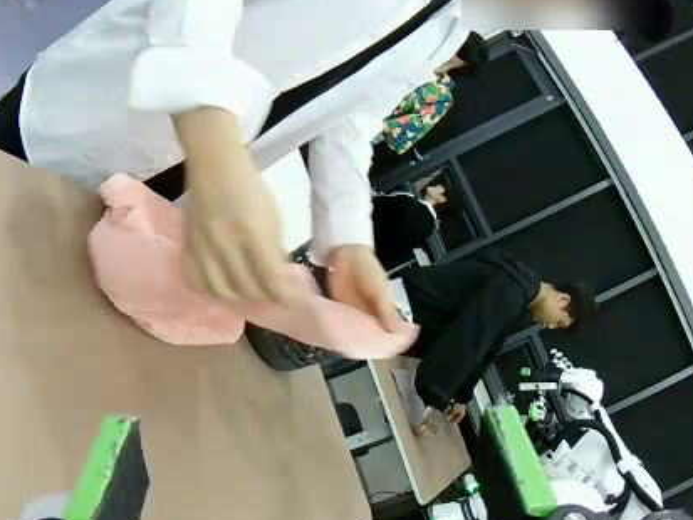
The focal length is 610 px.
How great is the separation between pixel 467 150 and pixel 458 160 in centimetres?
9.8

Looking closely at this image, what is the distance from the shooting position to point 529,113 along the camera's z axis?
154.78 inches

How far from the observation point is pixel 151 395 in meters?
0.75

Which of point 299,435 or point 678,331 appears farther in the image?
point 678,331

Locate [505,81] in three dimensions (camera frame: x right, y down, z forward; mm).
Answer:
(1130, -1251, 4074)

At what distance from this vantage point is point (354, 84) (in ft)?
2.80

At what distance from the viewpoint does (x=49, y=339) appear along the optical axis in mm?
613

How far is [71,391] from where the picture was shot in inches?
24.01

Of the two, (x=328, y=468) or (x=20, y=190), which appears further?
(x=328, y=468)

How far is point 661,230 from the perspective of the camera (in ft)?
11.77

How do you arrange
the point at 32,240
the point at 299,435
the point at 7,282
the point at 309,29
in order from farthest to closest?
the point at 299,435 > the point at 309,29 > the point at 32,240 > the point at 7,282

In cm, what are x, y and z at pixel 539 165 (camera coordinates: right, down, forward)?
(130.9, -63.7, 396.0)

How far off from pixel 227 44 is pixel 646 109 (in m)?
3.87

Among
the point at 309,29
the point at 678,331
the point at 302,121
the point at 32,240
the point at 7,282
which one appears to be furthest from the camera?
the point at 678,331

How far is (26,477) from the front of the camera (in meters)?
0.50

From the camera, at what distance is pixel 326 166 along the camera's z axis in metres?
0.97

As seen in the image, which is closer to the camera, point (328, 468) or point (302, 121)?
point (302, 121)

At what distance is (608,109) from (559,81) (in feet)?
1.32

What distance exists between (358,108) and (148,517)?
654mm

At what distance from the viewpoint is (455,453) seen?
271.5 cm

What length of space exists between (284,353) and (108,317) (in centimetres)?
41.6

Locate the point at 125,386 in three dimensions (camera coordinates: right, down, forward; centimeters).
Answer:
(-27.0, 15.6, 70.3)

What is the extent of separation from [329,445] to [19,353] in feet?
2.52
